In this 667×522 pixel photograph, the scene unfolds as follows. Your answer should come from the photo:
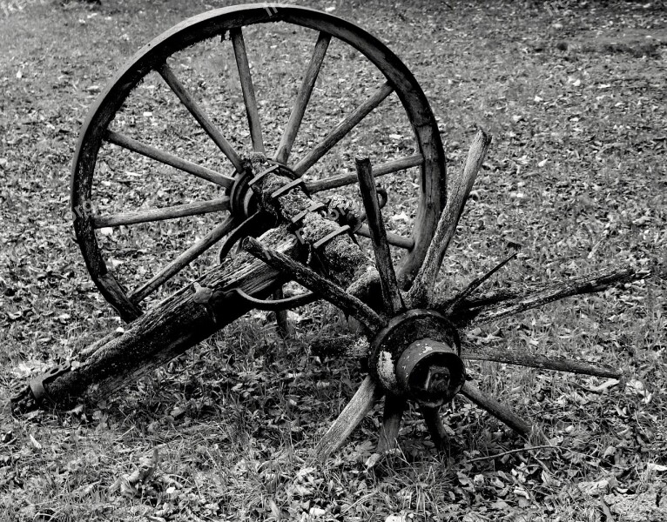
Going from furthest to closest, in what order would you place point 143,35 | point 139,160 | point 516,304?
point 143,35 → point 139,160 → point 516,304

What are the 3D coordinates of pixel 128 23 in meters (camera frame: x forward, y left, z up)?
(12.04, 3.63, 4.22)

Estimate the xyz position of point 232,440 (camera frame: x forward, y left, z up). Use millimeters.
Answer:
(3508, 519, -927)

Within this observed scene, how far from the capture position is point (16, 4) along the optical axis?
13.5 metres

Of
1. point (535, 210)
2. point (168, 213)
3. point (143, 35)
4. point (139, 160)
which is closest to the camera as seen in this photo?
point (168, 213)

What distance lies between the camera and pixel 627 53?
30.3 feet

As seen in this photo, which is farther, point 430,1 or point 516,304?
point 430,1

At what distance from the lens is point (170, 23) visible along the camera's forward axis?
39.3 feet

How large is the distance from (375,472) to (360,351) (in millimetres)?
639

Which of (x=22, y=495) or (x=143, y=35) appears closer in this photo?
(x=22, y=495)

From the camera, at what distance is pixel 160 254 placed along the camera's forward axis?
18.3 feet

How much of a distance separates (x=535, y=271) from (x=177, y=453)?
114 inches

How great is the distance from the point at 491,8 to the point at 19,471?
1126cm

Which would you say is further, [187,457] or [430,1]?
[430,1]

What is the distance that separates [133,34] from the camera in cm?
1140

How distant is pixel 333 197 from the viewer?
3.76 meters

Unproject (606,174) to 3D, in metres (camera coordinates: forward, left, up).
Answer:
(6.23, -2.50, 0.79)

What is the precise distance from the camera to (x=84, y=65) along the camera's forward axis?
10008 millimetres

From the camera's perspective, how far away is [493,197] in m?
6.20

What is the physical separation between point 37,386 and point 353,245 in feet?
6.09

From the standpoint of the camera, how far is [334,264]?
340cm

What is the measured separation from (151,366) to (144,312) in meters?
0.29

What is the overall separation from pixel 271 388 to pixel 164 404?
61 cm
